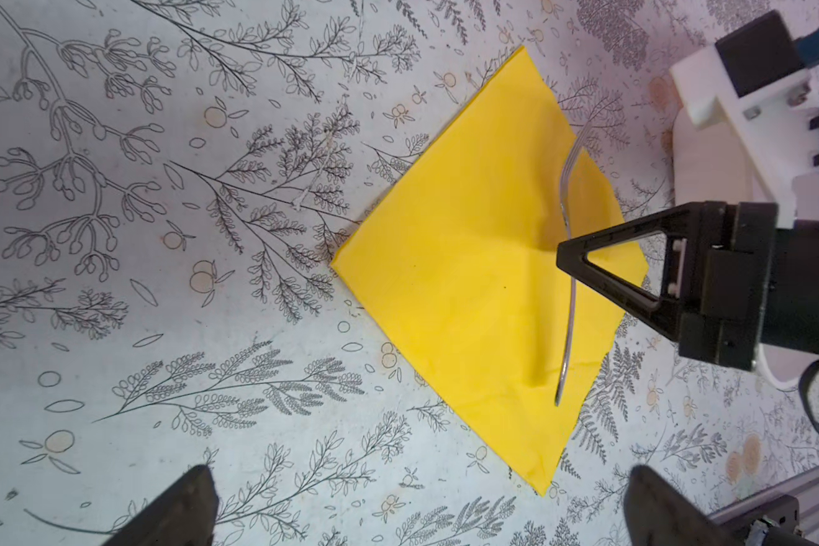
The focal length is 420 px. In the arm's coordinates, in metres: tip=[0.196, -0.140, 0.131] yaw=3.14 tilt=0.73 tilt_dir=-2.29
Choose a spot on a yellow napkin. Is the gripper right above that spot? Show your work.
Yellow napkin: pixel (446, 263)
Spot straight below the gripper: (287, 379)
Error right in the picture ≈ 0.089 m
Error up in the picture ≈ 0.052 m
Picture right, in the arm's axes = (cos(yaw), sin(yaw)) = (cos(3.14), sin(3.14)) = (-1.000, 0.002)
Picture up, in the arm's axes = (-sin(yaw), cos(yaw)) = (-0.002, -1.000)
Move = error right × picture right + error up × picture up = 0.089 × (-1.000, 0.002) + 0.052 × (-0.002, -1.000) = (-0.089, -0.052) m
Goal = tip + move = (0.196, -0.140) + (-0.089, -0.052) = (0.107, -0.192) m
Distance to move = √((-0.089)² + (-0.052)²) = 0.103 m
Lined up (within 0.02 m)? 0.103 ≥ 0.02, so no
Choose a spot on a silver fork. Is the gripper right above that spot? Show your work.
Silver fork: pixel (574, 151)
Spot straight below the gripper: (287, 379)
Error right in the picture ≈ 0.202 m
Error up in the picture ≈ 0.130 m
Picture right, in the arm's axes = (cos(yaw), sin(yaw)) = (cos(3.14), sin(3.14)) = (-1.000, 0.002)
Picture up, in the arm's axes = (-sin(yaw), cos(yaw)) = (-0.002, -1.000)
Move = error right × picture right + error up × picture up = 0.202 × (-1.000, 0.002) + 0.130 × (-0.002, -1.000) = (-0.202, -0.130) m
Goal = tip + move = (0.196, -0.140) + (-0.202, -0.130) = (-0.006, -0.270) m
Distance to move = √((-0.202)² + (-0.130)²) = 0.240 m
Lined up (within 0.02 m)? 0.240 ≥ 0.02, so no
